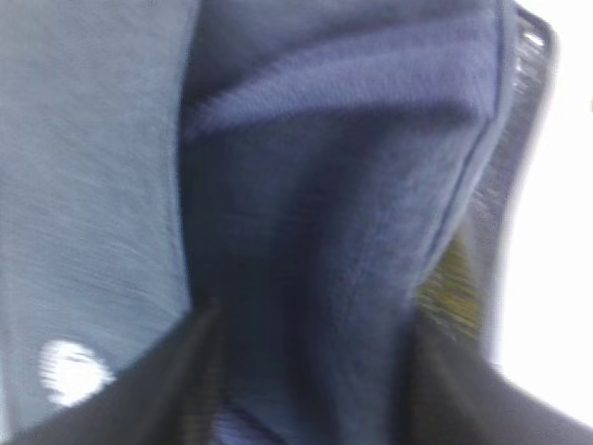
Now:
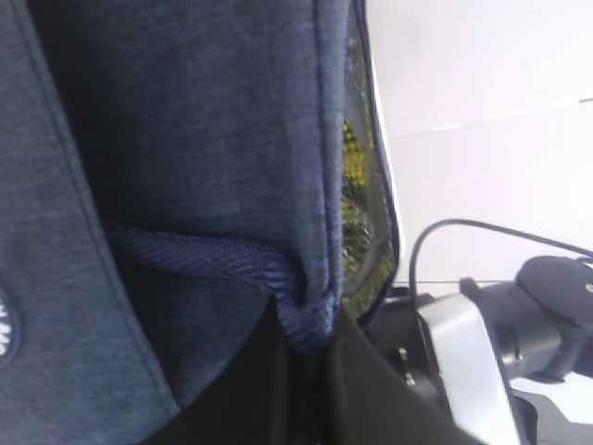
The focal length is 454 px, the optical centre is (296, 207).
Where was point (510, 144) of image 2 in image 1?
out of view
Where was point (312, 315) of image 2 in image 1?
on the gripper
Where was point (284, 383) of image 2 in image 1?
on the gripper
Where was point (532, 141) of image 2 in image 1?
out of view
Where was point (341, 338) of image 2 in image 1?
on the gripper
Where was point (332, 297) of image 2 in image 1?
moved
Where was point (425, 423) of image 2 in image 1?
on the gripper
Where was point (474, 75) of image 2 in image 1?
out of view
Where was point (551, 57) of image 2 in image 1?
out of view
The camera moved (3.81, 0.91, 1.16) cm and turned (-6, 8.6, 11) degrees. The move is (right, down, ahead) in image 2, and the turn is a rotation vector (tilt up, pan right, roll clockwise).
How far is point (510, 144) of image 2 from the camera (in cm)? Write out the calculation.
Match in image 1: out of view, so can't triangulate
Depth by eye ≈ 79.0 cm
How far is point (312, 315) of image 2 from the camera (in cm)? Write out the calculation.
Match in image 1: it moves with the camera, so can't triangulate
Depth by eye ≈ 9.6 cm
